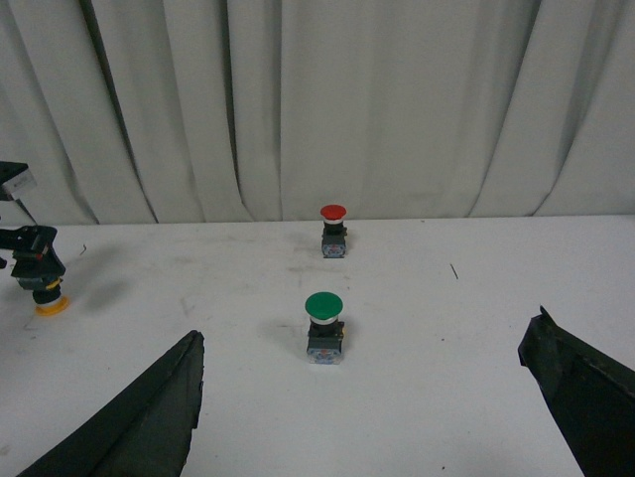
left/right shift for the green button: Left 4 mm
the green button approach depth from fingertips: 248 mm
